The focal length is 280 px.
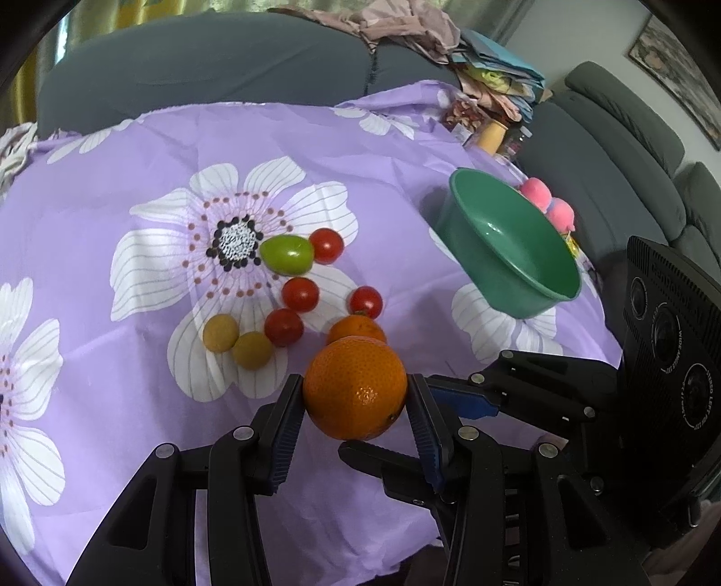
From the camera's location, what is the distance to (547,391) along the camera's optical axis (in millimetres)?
105

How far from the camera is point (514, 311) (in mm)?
252

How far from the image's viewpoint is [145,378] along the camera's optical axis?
125 millimetres

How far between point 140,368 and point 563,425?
22.9cm

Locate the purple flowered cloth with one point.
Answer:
(134,149)

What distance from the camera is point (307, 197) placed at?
0.25 meters

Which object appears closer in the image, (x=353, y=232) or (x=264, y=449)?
(x=264, y=449)

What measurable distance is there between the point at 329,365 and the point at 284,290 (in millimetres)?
116

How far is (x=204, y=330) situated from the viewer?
0.17 m

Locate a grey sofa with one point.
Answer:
(203, 59)

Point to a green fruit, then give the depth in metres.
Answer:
(287, 254), 0.210 metres

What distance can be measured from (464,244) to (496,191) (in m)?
0.17

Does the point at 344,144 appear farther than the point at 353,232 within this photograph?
Yes

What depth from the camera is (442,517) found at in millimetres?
68

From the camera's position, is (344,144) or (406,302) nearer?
(406,302)

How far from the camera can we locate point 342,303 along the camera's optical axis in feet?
0.77

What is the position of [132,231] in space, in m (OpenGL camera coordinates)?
(-0.184, 0.062, -0.163)

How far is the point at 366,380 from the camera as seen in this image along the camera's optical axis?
99 millimetres

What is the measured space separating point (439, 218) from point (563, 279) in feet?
0.61

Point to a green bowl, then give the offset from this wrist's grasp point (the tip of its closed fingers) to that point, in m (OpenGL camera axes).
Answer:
(514, 245), offset (0.234, 0.130, -0.235)

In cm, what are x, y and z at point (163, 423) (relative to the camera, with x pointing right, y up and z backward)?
(-11.2, -6.5, -12.0)
